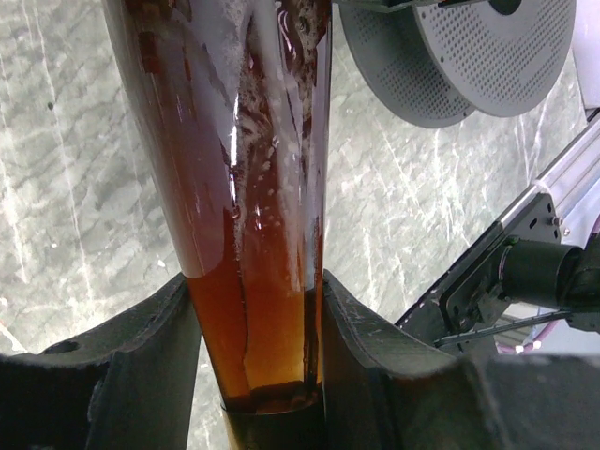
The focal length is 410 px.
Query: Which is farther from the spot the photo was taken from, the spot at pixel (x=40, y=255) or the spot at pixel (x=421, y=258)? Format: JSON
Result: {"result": "spot at pixel (x=421, y=258)"}
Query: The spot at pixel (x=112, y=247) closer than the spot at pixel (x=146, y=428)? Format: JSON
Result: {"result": false}
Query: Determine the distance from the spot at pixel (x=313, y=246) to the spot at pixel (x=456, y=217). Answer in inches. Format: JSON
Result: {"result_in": 12.3}
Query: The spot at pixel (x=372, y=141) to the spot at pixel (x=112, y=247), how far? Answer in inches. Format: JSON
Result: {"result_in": 8.2}
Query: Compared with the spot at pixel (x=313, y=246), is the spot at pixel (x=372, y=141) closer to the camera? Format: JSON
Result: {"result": false}
